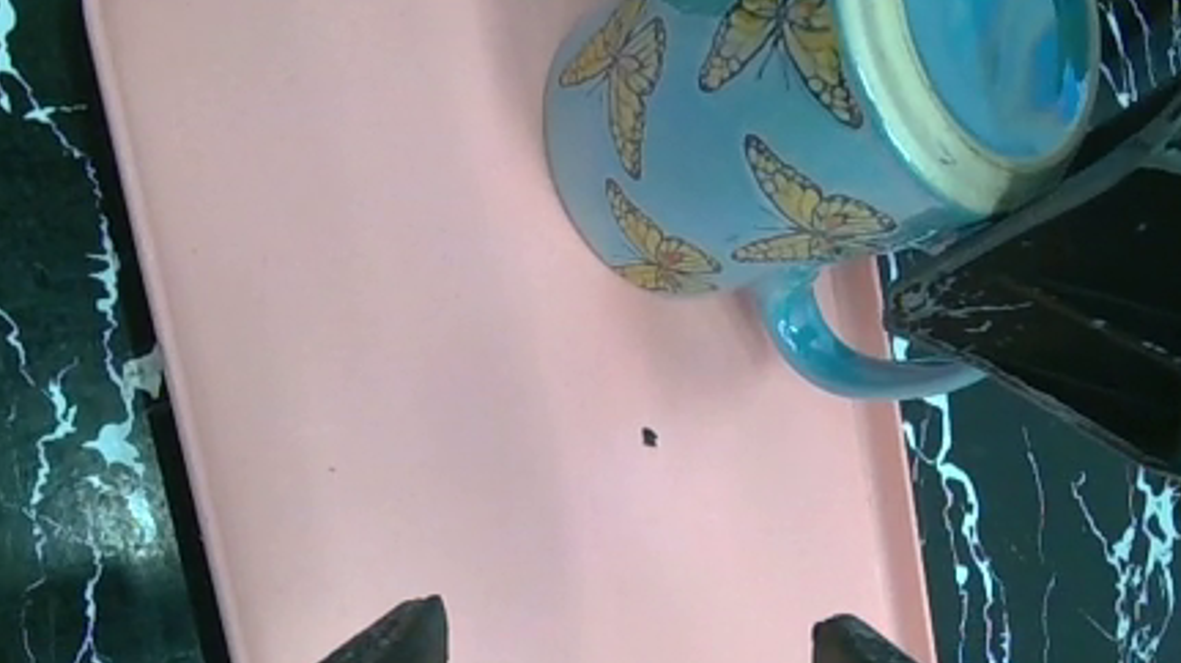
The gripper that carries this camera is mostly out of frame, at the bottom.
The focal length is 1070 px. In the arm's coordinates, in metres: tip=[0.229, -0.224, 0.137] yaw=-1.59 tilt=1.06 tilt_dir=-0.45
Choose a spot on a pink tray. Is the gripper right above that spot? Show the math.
Pink tray: at (417, 387)
Spot straight below the gripper: (324, 595)
Gap right in the image ≈ 0.022 m
Gap up in the image ≈ 0.050 m
Image right, in the arm's axes = (cos(yaw), sin(yaw)) = (cos(-1.59), sin(-1.59)) = (-0.019, -1.000)
Image up, in the arm's axes = (-sin(yaw), cos(yaw)) = (1.000, -0.019)
Move = gap right * image right + gap up * image up = 0.022 * (-0.019, -1.000) + 0.050 * (1.000, -0.019) = (0.050, -0.023) m
Goal = tip + move = (0.229, -0.224) + (0.050, -0.023) = (0.279, -0.247) m
Length of the move = sqrt(0.050^2 + (-0.023)^2) = 0.055 m
Lined up (within 0.02 m)? 0.055 >= 0.02, so no
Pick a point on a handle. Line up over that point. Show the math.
Handle: at (815, 349)
Spot straight below the gripper: (324, 595)
Gap right in the image ≈ 0.124 m
Gap up in the image ≈ 0.067 m
Image right, in the arm's axes = (cos(yaw), sin(yaw)) = (cos(-1.59), sin(-1.59)) = (-0.019, -1.000)
Image up, in the arm's axes = (-sin(yaw), cos(yaw)) = (1.000, -0.019)
Move = gap right * image right + gap up * image up = 0.124 * (-0.019, -1.000) + 0.067 * (1.000, -0.019) = (0.065, -0.125) m
Goal = tip + move = (0.229, -0.224) + (0.065, -0.125) = (0.294, -0.349) m
Length of the move = sqrt(0.065^2 + (-0.125)^2) = 0.141 m
Lined up before moving (within 0.02 m)? 0.141 >= 0.02, so no
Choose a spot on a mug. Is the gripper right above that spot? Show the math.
Mug: at (856, 72)
Spot straight below the gripper: (324, 595)
Gap right in the image ≈ 0.061 m
Gap up in the image ≈ 0.102 m
Image right, in the arm's axes = (cos(yaw), sin(yaw)) = (cos(-1.59), sin(-1.59)) = (-0.019, -1.000)
Image up, in the arm's axes = (-sin(yaw), cos(yaw)) = (1.000, -0.019)
Move = gap right * image right + gap up * image up = 0.061 * (-0.019, -1.000) + 0.102 * (1.000, -0.019) = (0.101, -0.063) m
Goal = tip + move = (0.229, -0.224) + (0.101, -0.063) = (0.330, -0.287) m
Length of the move = sqrt(0.101^2 + (-0.063)^2) = 0.119 m
Lined up (within 0.02 m)? 0.119 >= 0.02, so no
